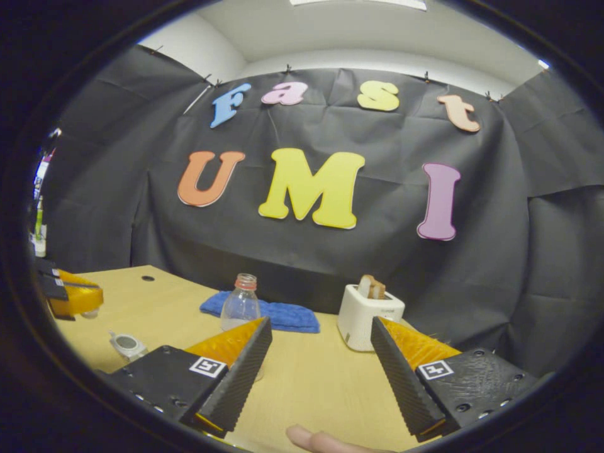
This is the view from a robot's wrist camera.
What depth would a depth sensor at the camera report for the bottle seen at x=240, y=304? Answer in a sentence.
Along the camera's viewing axis, the bottle seen at x=240, y=304 is 26.2 cm out.
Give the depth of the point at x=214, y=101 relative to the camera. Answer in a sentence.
The depth at the point at x=214, y=101 is 97.0 cm.
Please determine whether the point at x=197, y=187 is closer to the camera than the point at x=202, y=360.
nope
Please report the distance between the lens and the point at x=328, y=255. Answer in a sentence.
The picture puts the point at x=328, y=255 at a depth of 67.4 cm.
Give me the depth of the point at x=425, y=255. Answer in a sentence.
In camera coordinates, the point at x=425, y=255 has a depth of 58.7 cm.
